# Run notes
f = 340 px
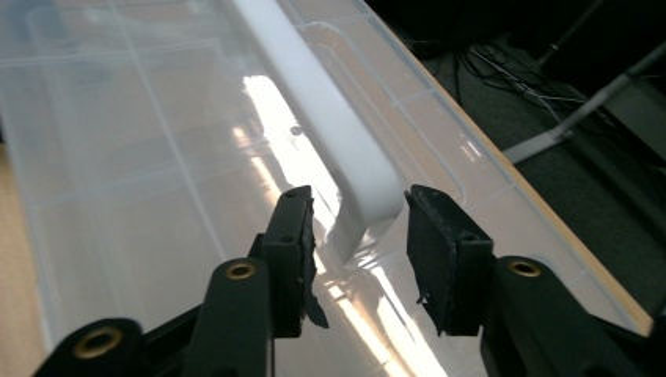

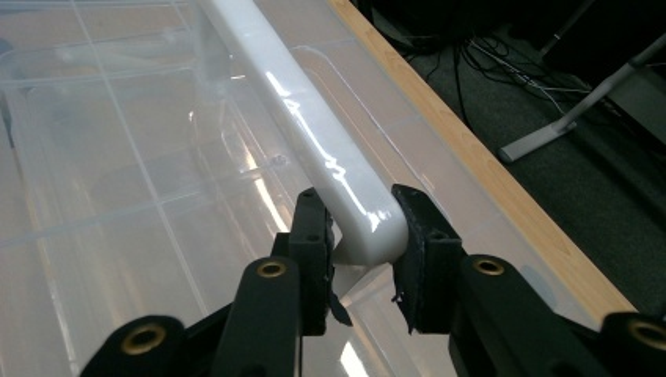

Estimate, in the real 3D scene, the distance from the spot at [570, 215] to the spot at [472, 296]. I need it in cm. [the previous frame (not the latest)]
157 centimetres.
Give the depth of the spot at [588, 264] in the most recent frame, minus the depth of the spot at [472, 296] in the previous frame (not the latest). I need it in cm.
31 centimetres.
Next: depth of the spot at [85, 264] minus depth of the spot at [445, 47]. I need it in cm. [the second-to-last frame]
-136 centimetres.
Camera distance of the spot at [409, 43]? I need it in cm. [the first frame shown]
162 centimetres.
